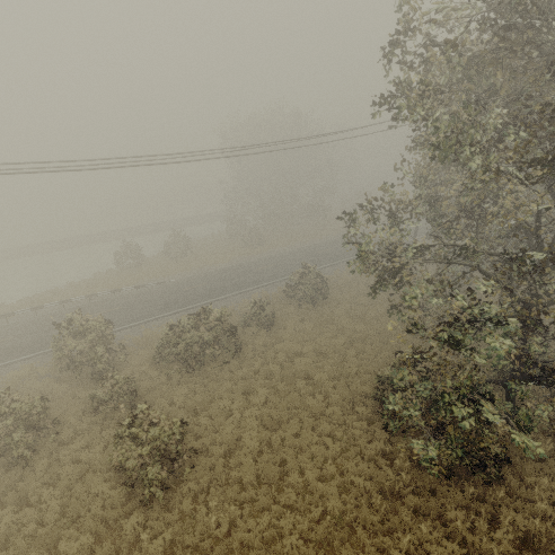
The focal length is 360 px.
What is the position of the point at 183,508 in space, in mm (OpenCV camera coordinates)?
(-3056, 7479, 10999)

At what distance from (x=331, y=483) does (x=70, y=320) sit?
1500 cm

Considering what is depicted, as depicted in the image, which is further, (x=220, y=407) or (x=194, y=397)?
(x=194, y=397)

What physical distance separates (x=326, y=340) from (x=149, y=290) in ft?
57.6

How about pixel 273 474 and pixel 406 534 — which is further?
pixel 273 474

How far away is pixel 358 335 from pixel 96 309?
65.4 feet

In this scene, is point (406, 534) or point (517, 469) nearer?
point (406, 534)

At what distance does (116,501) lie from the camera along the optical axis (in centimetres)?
1138

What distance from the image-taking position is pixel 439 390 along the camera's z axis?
13.0m

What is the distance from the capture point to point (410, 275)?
14.0 metres

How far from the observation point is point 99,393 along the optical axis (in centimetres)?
1516

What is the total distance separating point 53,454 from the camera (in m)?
13.6

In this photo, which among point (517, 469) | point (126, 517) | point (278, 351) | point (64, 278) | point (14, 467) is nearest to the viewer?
point (126, 517)

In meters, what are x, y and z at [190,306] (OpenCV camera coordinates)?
(-6.71, 2.24, 27.05)

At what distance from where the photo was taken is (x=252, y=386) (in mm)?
17033

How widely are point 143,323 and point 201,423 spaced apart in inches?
473

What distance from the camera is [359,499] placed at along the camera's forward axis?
11.2 metres

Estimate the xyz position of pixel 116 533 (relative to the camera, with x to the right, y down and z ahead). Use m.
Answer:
(-5.07, 8.06, 10.50)

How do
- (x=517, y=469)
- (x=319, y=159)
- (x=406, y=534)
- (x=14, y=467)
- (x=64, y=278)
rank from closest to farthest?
(x=406, y=534) < (x=517, y=469) < (x=14, y=467) < (x=64, y=278) < (x=319, y=159)

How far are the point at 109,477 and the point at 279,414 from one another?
7094mm

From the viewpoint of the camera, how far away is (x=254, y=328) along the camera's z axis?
22.3 metres
